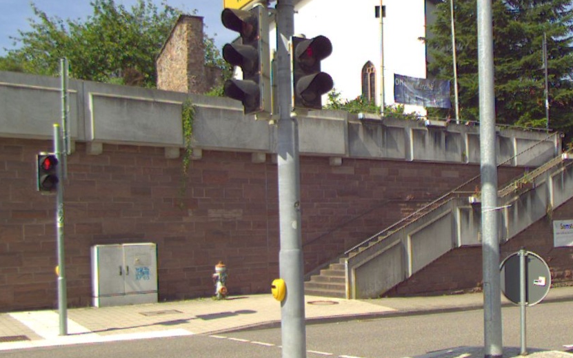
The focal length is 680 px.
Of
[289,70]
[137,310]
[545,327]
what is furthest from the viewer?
[137,310]

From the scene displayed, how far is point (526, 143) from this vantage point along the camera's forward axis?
80.0 ft

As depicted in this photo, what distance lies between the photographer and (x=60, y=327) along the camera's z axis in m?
11.6

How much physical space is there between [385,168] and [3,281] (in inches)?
444

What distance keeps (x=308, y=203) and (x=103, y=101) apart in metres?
6.43

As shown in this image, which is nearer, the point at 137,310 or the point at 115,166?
the point at 137,310

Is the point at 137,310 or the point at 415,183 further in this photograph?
the point at 415,183

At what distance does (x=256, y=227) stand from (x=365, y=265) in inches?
130

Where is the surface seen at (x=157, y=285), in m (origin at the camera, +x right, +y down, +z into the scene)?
(-3.06, 2.46, 16.22)

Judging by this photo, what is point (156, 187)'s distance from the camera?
16.4 m

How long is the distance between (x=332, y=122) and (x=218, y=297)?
618cm

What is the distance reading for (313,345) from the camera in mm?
8893

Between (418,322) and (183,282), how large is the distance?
22.4 ft

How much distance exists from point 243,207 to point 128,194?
3210 millimetres

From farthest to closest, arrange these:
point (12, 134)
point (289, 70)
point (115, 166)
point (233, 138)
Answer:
point (233, 138), point (115, 166), point (12, 134), point (289, 70)

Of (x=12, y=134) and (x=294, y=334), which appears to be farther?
(x=12, y=134)

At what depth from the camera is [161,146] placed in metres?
16.6

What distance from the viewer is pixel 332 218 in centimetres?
1954

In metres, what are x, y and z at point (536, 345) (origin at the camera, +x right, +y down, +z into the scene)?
(3.00, 1.91, 7.87)

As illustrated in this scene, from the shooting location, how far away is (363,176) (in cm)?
2029

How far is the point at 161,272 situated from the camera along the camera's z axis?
1634cm

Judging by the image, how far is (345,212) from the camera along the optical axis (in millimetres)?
19856

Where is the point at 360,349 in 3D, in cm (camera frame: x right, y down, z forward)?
(95, 209, 852)
